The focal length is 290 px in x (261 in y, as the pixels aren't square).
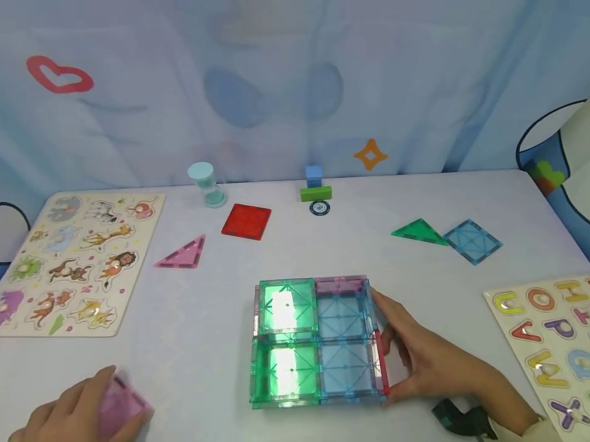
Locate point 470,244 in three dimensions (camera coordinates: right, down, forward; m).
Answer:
(0.307, 0.046, 0.499)

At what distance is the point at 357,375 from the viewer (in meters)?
0.40

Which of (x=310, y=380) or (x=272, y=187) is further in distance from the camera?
(x=272, y=187)

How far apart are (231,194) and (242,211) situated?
5.9cm

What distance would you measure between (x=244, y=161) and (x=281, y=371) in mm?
412

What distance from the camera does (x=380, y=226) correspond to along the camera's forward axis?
0.54 m

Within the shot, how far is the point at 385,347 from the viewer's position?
41.1 centimetres

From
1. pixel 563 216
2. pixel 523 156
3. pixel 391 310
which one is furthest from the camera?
pixel 523 156

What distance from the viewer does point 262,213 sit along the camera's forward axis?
57.0 centimetres

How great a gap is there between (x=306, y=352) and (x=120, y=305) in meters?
0.30

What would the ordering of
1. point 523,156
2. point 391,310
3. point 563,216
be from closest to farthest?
point 391,310
point 563,216
point 523,156

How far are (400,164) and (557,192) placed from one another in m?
0.30

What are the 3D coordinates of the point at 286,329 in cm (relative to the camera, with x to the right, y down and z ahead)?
(-1.0, 15.5, 38.0)

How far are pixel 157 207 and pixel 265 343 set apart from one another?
1.191 ft

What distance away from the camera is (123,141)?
0.52m

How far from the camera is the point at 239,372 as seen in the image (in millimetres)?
417

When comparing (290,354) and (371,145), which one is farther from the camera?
(371,145)

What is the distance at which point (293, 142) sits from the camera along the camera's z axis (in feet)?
1.81

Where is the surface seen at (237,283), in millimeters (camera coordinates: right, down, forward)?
(-95, 115, 491)

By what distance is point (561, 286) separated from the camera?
444 mm

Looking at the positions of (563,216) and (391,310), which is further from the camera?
(563,216)

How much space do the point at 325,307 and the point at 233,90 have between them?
396 mm

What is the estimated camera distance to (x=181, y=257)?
525 millimetres
